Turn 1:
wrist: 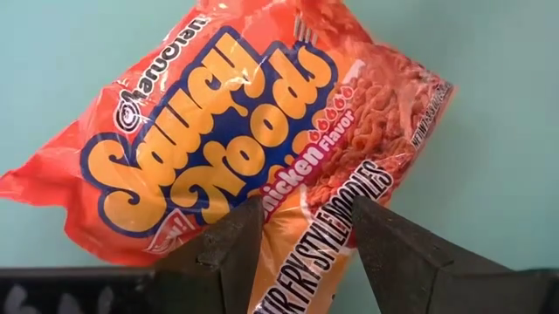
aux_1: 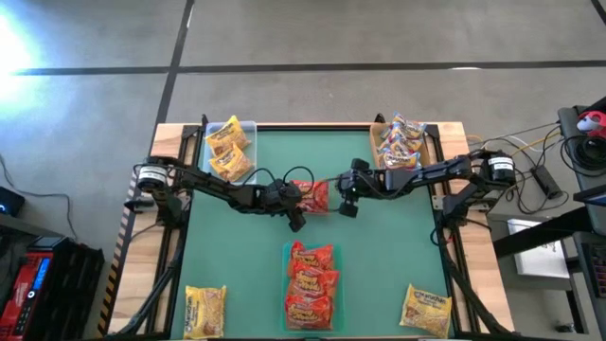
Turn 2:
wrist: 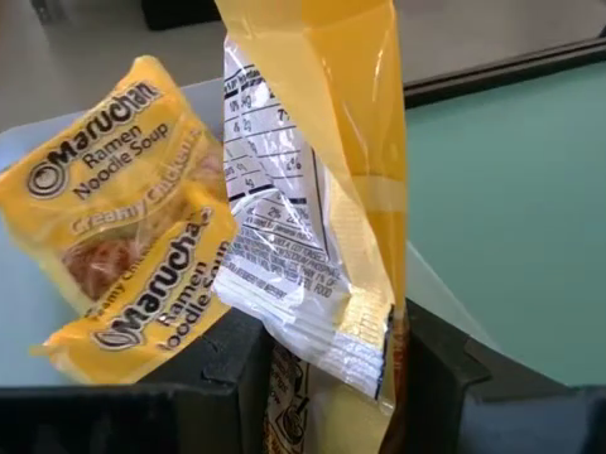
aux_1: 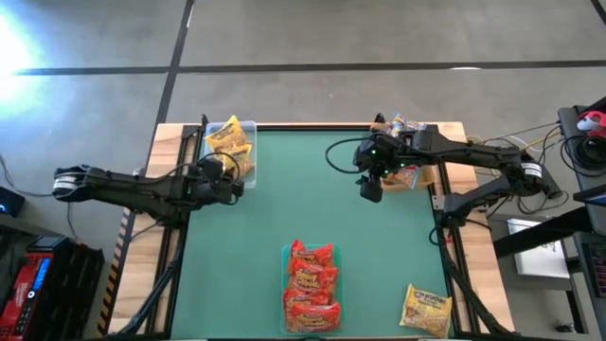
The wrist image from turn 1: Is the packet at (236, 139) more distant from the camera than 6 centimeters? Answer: yes
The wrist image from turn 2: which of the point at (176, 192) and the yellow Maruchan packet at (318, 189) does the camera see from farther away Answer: the point at (176, 192)
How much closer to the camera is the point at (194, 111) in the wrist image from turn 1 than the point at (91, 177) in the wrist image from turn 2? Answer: 13.0 centimeters
